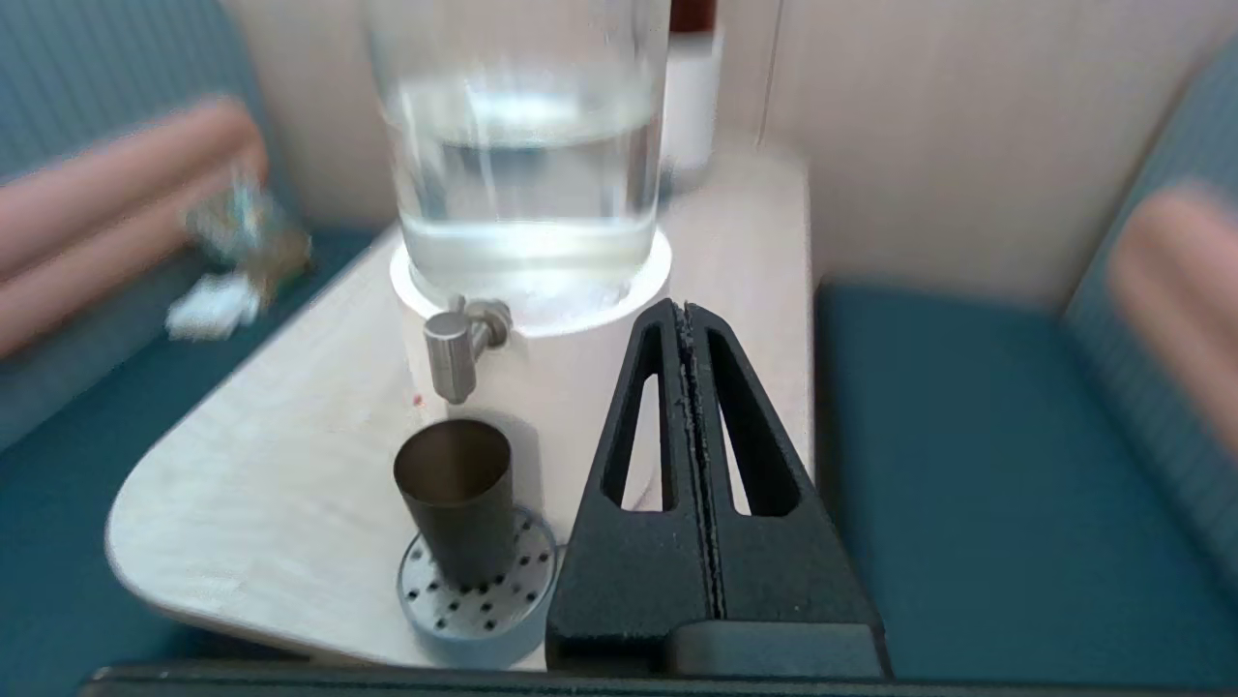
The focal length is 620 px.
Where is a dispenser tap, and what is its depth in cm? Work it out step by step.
Pixel: (466, 330)
Endpoints: (433, 381), (486, 300)
Size in the image = sqrt((486 - 433)^2 + (381 - 300)^2) = 97 px
Real size: about 5.8 cm
Depth = focal length * real size / size in the image = 620 * 5.8 / 97 = 37.1 cm
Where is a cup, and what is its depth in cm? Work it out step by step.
Pixel: (453, 461)
Endpoints: (450, 419), (457, 585)
Size in the image = sqrt((457 - 450)^2 + (585 - 419)^2) = 166 px
Real size: about 12.2 cm
Depth = focal length * real size / size in the image = 620 * 12.2 / 166 = 45.6 cm
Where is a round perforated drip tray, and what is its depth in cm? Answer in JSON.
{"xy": [479, 625], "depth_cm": 43.6}
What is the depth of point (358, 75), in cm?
137.9
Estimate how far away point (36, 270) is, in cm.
100.4
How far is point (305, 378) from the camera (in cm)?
70.7
